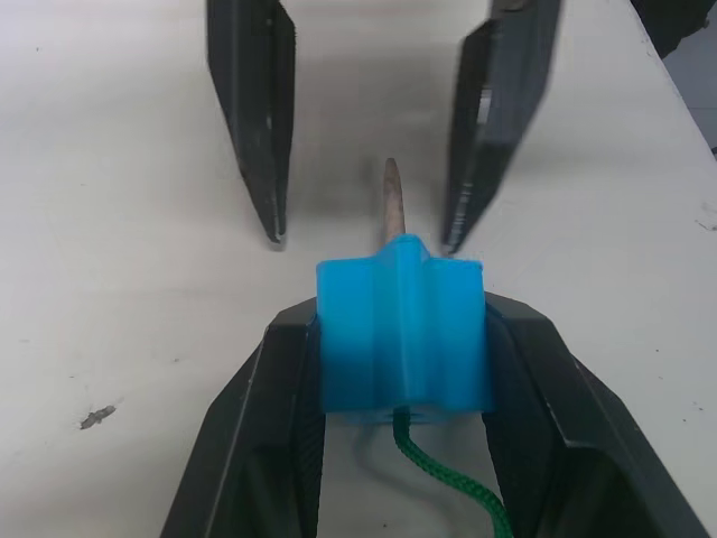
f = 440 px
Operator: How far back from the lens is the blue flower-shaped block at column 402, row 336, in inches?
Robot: 2.9
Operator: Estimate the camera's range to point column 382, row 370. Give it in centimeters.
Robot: 7.5
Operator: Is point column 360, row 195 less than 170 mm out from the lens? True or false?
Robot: true
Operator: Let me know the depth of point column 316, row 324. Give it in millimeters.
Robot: 79
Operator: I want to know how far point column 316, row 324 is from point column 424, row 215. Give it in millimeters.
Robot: 47
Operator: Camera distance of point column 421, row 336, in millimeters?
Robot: 74
